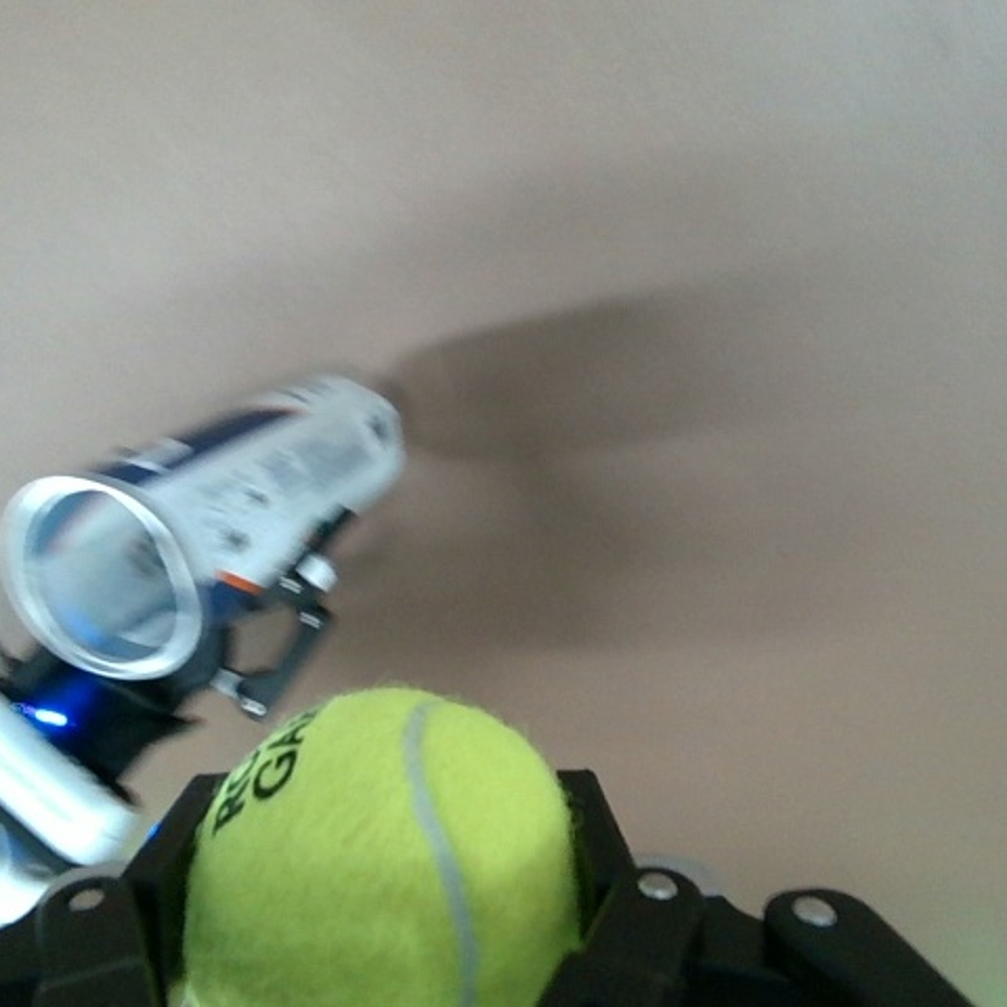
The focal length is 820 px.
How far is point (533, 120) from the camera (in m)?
0.400
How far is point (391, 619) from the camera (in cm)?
57.4
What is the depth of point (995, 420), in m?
0.393
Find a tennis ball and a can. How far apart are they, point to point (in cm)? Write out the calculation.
Tennis ball: at (384, 861), depth ~ 11.8 cm
Can: at (137, 554), depth ~ 32.8 cm
Difference in the image plane ~ 12.1 cm
Depth difference = 32.8 - 11.8 = 21.0 cm
Straight-line distance = sqrt(difference in the image plane**2 + depth difference**2) = sqrt(12.1**2 + 21.0**2) = 24.2 cm
